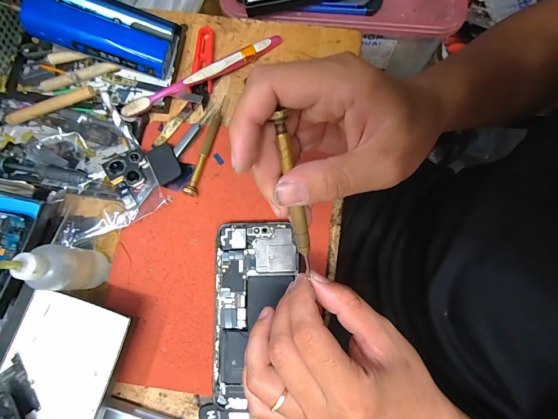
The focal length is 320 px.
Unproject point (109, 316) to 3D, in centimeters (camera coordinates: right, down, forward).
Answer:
(-13.7, 8.7, 26.0)

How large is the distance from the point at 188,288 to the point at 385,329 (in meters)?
0.18

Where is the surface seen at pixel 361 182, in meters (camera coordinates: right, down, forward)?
(0.044, -0.014, 0.171)

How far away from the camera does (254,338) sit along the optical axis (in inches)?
8.65

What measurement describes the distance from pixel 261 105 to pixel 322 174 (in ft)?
0.15

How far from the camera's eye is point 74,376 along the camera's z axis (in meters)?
0.26

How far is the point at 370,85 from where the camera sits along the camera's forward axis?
6.21 inches

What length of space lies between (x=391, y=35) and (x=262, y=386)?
42.4 centimetres

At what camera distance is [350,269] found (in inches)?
17.61

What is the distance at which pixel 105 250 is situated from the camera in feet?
1.04

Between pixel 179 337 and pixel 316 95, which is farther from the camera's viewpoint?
pixel 179 337

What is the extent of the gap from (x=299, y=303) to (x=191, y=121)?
0.23 metres

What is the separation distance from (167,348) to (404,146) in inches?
10.23

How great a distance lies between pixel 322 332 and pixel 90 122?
12.18 inches

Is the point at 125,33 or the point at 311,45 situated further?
the point at 311,45

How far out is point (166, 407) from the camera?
0.924ft

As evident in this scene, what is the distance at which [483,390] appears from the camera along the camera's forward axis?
0.30m

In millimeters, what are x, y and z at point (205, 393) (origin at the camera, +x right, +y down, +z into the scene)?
(-64, 160, 279)

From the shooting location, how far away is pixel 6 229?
27.4 centimetres

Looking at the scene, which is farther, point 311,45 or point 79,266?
point 311,45

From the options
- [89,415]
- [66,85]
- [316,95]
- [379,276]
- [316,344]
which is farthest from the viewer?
[379,276]

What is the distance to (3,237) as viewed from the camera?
0.895ft

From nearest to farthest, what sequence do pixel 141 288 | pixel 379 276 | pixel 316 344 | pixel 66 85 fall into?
1. pixel 316 344
2. pixel 141 288
3. pixel 66 85
4. pixel 379 276
